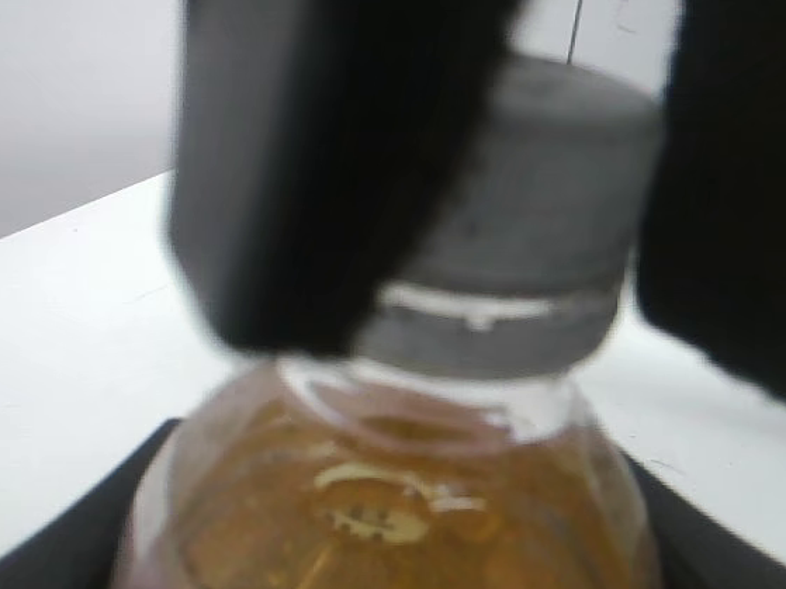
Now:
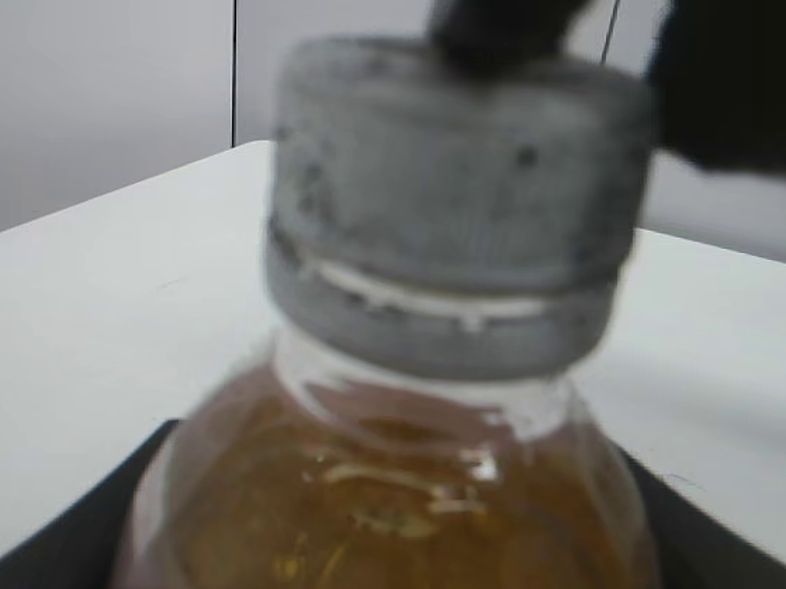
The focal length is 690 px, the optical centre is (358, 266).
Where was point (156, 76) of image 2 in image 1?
[128, 85]
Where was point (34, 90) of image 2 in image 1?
[4, 104]
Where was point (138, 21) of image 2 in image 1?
[107, 31]
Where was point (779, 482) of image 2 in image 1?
[759, 464]
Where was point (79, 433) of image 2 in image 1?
[56, 449]
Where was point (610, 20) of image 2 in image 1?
[578, 12]
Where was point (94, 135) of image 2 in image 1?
[68, 147]
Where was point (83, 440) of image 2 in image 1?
[61, 456]
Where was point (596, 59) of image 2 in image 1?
[566, 52]
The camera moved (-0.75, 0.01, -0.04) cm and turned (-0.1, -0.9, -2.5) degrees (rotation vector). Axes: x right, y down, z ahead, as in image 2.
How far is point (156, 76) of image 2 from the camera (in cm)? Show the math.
Match in image 1: (128, 85)
Lens distortion: small
With the camera's turn undone = (128, 85) rotated by (0.1, 0.9, 2.5) degrees = (148, 75)
Shift in x = 148 − 156 = -8 px, too small to triangulate
Depth ≈ 71.9 cm
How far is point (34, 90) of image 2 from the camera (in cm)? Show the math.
Match in image 1: (4, 104)
Lens distortion: small
With the camera's turn undone = (4, 104) rotated by (0.1, 0.9, 2.5) degrees = (25, 89)
Shift in x = 25 − 34 = -9 px, too small to triangulate
Depth ≈ 61.0 cm
